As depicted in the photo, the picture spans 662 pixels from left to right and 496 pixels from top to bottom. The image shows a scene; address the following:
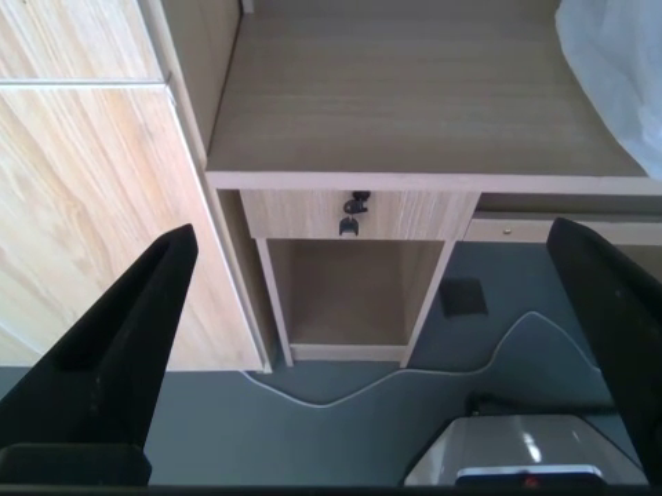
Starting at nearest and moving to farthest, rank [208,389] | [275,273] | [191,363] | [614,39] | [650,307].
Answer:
[650,307]
[614,39]
[275,273]
[191,363]
[208,389]

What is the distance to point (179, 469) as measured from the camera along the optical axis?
0.98m

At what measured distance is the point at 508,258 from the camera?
1301mm

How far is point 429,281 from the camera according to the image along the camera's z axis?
79.0cm

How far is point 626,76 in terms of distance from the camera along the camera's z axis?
522mm

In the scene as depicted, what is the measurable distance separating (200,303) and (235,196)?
23.5cm

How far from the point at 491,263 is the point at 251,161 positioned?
0.95m

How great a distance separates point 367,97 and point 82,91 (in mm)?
329

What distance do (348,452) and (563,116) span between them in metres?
0.80

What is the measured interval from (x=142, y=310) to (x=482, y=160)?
19.44 inches

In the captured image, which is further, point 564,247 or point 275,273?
point 275,273

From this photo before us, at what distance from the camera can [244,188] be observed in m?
0.53

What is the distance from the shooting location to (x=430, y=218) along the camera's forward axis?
60.2 cm

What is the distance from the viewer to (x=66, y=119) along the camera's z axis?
1.477 feet

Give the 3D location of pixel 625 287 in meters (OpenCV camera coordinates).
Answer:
(0.065, 0.009, 0.101)

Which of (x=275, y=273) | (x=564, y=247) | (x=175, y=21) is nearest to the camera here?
(x=564, y=247)

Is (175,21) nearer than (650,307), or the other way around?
(650,307)

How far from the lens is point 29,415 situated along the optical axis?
75 millimetres

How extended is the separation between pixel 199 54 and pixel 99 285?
0.41 meters

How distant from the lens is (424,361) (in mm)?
1130

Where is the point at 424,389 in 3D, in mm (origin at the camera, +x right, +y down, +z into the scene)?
(223, 344, 1091)

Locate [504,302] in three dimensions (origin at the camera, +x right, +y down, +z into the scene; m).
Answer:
(0.463, 0.149, 1.223)

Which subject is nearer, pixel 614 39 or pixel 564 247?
pixel 564 247
